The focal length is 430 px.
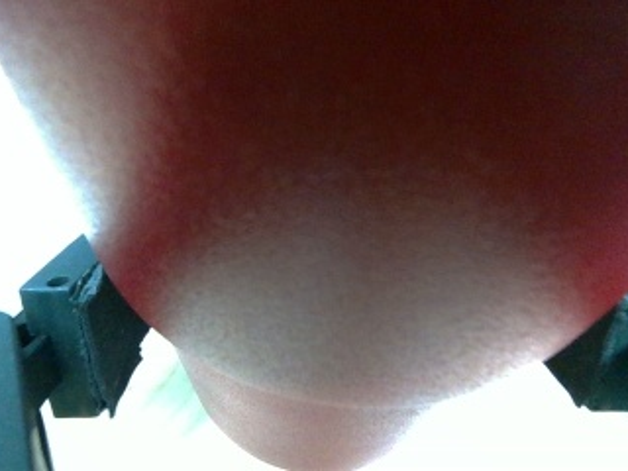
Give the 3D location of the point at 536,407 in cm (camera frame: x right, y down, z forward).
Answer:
(10.6, 8.2, 20.6)

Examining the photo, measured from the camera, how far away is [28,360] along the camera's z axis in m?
0.066

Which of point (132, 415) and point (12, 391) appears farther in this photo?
point (132, 415)

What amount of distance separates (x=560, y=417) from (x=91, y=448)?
21.2cm

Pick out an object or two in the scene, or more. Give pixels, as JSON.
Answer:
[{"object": "red cup", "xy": [356, 197]}]

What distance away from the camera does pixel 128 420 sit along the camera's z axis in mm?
185

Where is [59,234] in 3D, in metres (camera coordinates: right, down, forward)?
(-0.154, -0.001, 0.252)

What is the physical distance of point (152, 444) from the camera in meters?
0.179

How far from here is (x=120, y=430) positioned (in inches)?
7.15

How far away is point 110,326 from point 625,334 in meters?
0.090

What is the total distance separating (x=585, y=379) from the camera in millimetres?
80

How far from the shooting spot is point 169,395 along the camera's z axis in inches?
7.65

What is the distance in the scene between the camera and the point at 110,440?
7.02 inches

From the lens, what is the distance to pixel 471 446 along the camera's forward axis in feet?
0.627
